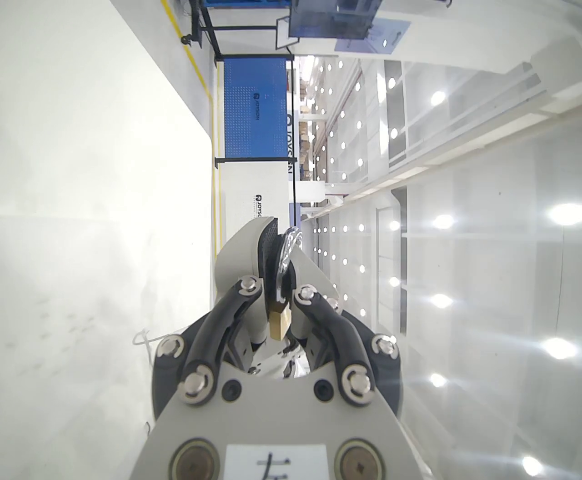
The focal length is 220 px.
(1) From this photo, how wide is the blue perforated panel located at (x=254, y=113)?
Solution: about 0.77 m
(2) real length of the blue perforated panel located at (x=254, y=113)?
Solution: about 1.23 m
